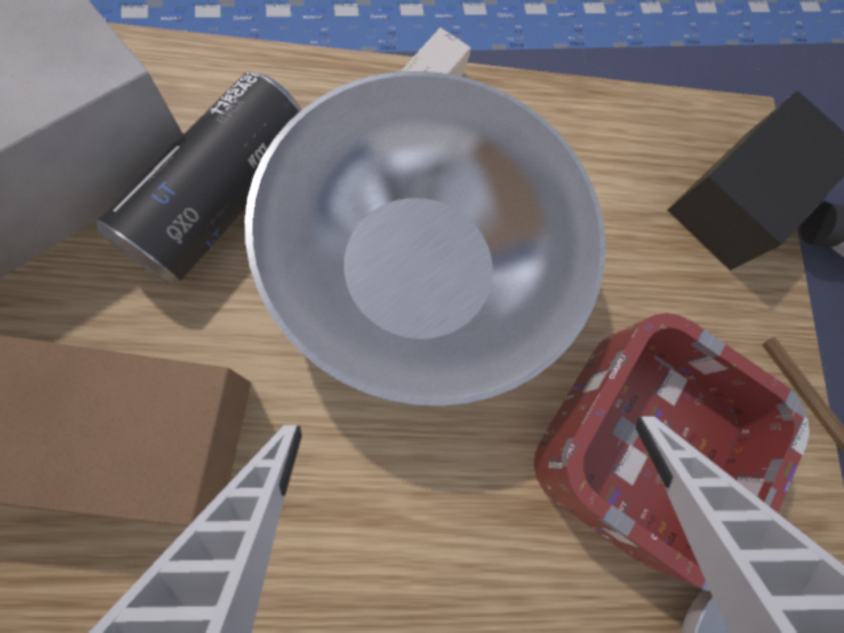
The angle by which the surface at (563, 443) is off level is 90 deg.
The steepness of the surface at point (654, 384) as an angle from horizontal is 0 deg.
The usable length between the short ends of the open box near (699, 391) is 107 millimeters.
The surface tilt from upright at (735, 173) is 90 deg.
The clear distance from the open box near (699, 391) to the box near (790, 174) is 85 millimeters.
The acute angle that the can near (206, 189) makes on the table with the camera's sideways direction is 56 deg.
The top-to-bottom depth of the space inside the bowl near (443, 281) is 65 millimeters.
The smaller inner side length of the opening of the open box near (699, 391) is 95 millimeters.
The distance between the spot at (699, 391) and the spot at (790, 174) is 156 millimeters.
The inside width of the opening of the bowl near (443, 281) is 190 millimeters.
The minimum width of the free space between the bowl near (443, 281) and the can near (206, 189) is 18 millimeters.
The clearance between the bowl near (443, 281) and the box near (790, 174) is 94 millimeters.
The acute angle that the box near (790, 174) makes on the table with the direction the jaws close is 42 deg.
